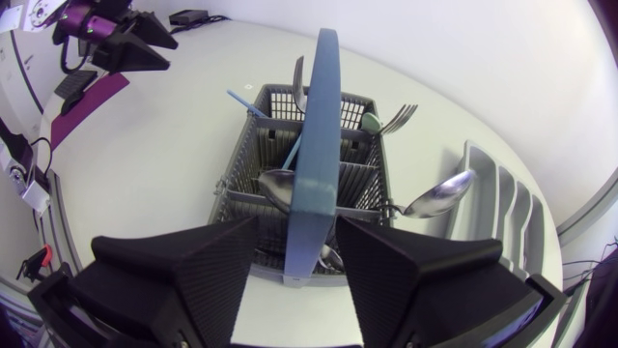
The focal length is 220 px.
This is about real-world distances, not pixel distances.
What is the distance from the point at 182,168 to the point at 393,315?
1.167ft

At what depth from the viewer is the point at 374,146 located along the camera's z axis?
0.245 meters

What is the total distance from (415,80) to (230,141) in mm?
572

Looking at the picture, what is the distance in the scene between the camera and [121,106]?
427 millimetres

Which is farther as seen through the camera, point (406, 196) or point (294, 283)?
point (406, 196)

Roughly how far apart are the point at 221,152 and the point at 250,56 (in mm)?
367

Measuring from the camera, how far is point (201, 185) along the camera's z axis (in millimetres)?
312

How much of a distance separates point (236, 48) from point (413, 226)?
0.675m

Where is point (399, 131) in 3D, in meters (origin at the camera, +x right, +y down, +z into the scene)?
(0.203, -0.064, 0.415)

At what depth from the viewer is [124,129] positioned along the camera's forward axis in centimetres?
37.8

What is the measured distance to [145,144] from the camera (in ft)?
1.162

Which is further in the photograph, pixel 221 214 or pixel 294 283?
pixel 294 283

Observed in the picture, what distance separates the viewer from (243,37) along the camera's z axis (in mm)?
681

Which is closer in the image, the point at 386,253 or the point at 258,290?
the point at 386,253

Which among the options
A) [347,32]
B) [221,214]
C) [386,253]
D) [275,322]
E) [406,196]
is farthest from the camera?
[347,32]

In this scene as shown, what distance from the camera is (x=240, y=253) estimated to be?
9.4 centimetres

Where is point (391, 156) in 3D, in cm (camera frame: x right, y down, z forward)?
(16.5, -1.2, 37.2)

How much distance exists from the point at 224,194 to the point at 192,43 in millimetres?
738

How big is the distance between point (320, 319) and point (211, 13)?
1265mm

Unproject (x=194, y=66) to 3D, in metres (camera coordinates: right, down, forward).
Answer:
(-0.307, -0.282, 0.542)

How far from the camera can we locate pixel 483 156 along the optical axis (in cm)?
32.5

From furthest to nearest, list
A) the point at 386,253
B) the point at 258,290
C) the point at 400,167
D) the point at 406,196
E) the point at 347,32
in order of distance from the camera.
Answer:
the point at 347,32 > the point at 400,167 > the point at 406,196 > the point at 258,290 > the point at 386,253

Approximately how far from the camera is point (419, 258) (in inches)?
2.03
